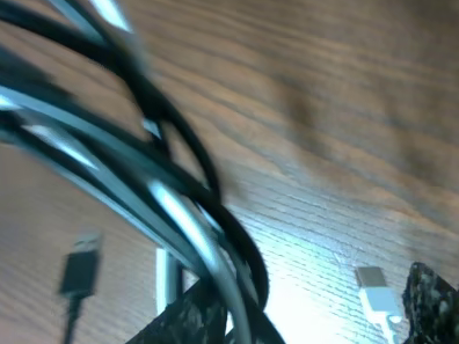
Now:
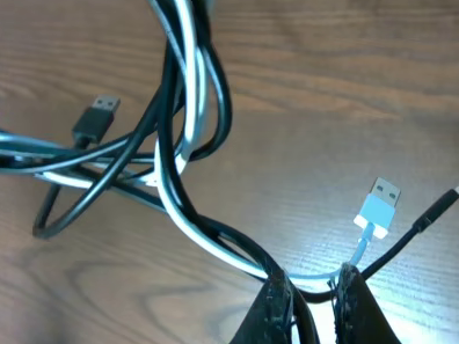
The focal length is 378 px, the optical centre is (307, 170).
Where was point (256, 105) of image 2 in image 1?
[251, 160]
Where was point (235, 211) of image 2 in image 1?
hidden
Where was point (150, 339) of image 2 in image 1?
out of view
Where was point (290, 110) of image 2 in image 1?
[300, 182]
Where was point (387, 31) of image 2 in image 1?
out of view
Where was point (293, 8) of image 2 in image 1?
[337, 37]
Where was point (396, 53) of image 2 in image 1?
out of view
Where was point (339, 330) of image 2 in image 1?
on the gripper
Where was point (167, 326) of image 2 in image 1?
out of view
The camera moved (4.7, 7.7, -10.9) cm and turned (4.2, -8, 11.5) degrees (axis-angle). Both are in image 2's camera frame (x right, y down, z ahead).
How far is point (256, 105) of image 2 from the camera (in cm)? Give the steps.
Match in image 1: (251, 160)
Lens distortion: small
Without the rotation = (251, 160) rotated by (-4.2, 8, -11.5) degrees = (306, 194)
Disparity in y = 194 − 105 = 89 px
Pixels from centre = 194 − 170 = 24 px
Depth = (focal length × move down − pixels from centre × move ahead) / disparity = (378 × 7.7 − 24 × (-10.9)) / 89 = (2910.6 − (-261.6)) / 89 = 3172.2 / 89 = 35.6 cm
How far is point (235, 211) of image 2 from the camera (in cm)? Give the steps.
Match in image 1: hidden, so can't triangulate
Depth ≈ 36.8 cm
